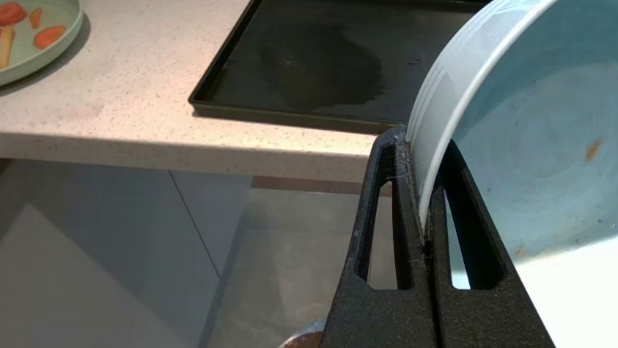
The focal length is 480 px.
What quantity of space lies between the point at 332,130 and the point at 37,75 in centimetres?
31.4

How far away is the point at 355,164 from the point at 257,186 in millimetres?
1071

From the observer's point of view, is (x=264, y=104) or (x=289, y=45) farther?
(x=289, y=45)

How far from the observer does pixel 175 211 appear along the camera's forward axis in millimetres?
924

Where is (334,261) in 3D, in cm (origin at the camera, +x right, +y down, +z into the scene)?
(7.2, 23.2, 128.2)

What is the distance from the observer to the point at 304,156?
0.425 metres

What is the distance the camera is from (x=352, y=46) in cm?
51.0

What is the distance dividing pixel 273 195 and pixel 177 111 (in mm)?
984

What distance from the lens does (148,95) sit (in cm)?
48.8

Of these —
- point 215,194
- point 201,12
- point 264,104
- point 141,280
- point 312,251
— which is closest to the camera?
point 264,104

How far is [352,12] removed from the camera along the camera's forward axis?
1.814 ft

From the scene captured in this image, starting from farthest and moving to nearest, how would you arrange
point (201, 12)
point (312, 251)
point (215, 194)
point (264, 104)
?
point (312, 251) > point (215, 194) > point (201, 12) > point (264, 104)

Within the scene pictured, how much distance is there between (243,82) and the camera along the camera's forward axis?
48.0cm

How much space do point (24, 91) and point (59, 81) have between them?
31mm

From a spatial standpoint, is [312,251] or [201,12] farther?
[312,251]

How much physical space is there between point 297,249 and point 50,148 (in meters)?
0.895

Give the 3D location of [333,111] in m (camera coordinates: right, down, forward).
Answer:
(0.023, -0.057, 0.442)

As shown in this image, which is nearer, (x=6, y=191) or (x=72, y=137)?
(x=72, y=137)

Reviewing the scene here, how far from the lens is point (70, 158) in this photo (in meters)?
0.482

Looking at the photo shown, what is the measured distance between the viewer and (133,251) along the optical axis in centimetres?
79.5

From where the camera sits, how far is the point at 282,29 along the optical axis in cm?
53.8

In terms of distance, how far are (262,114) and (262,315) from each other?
872 millimetres

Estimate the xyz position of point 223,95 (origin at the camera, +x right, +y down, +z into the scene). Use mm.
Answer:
(-79, -74, 467)
